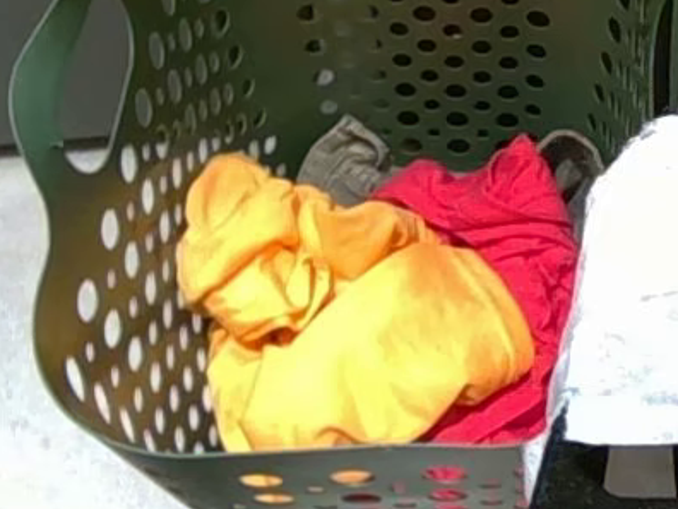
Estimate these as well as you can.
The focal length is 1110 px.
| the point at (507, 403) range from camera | 63.4 cm |
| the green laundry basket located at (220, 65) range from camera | 72.6 cm |
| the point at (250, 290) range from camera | 64.7 cm |
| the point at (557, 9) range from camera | 71.5 cm |
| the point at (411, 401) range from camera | 61.8 cm |
